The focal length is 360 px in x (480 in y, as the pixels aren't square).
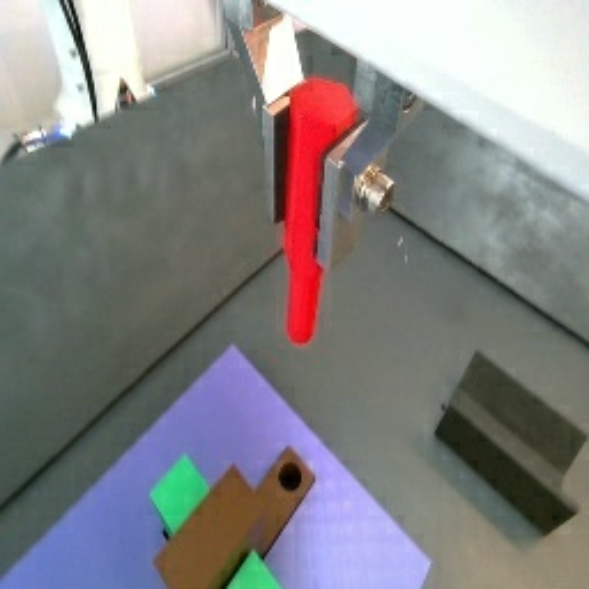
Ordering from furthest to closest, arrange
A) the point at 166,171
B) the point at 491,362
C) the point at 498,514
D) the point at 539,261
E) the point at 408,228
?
the point at 408,228
the point at 539,261
the point at 166,171
the point at 491,362
the point at 498,514

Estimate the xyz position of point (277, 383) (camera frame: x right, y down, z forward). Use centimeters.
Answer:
(-1.2, 7.4, 41.6)

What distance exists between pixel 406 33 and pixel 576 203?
1.807ft

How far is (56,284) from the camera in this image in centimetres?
36.0

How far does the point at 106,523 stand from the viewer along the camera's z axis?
278mm

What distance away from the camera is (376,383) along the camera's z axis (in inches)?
16.70

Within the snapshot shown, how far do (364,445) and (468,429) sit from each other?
0.338 feet

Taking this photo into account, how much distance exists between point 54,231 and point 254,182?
0.248 metres

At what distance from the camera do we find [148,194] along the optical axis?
41.7 cm

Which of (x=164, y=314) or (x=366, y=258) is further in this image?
(x=366, y=258)

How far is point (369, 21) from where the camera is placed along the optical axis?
77 mm

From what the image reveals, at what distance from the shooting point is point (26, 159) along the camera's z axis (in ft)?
1.148

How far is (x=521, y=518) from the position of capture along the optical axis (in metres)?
0.349

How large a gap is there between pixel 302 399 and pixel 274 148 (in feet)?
1.009

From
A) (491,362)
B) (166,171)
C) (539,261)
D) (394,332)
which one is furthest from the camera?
(539,261)

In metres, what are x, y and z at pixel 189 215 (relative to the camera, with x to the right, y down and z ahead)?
(-0.121, -0.076, 0.446)

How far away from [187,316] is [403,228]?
0.355 meters

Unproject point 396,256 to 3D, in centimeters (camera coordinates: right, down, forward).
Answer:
(16.5, -4.6, 54.5)

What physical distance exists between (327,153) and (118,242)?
0.343 metres

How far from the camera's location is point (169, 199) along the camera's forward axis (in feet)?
1.415

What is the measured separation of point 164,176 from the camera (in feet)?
1.409

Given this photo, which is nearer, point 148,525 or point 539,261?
point 148,525

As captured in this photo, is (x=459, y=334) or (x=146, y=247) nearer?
(x=146, y=247)
